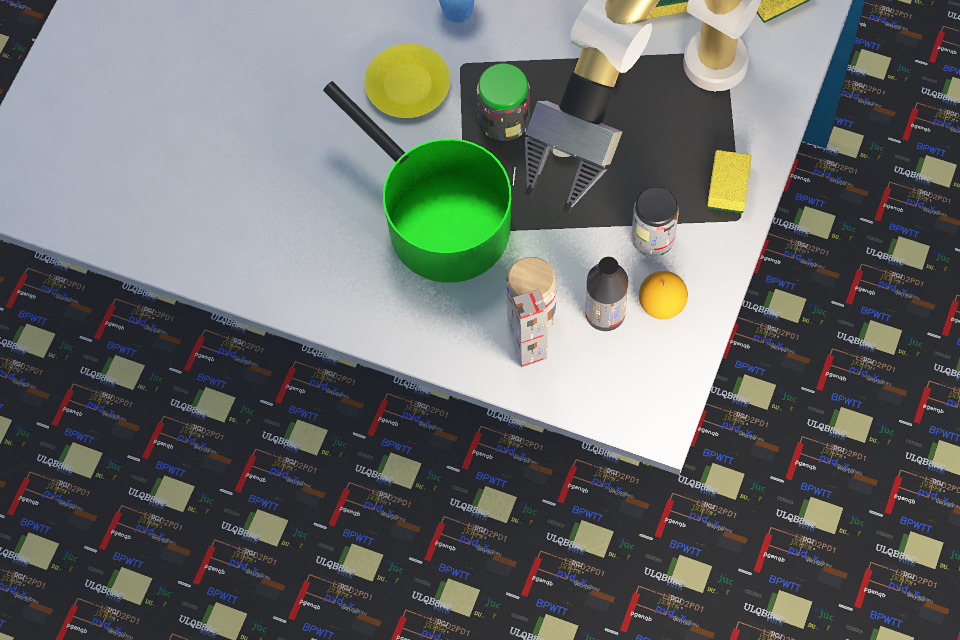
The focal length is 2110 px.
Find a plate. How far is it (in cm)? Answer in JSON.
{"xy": [407, 80], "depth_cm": 348.6}
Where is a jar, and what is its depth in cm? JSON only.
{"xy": [503, 102], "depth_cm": 333.6}
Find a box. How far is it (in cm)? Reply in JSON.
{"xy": [530, 327], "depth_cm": 314.7}
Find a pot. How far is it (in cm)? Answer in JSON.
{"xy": [441, 202], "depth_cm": 339.2}
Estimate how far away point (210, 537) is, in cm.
392.0
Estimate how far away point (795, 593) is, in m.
3.845
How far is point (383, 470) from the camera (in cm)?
396.4
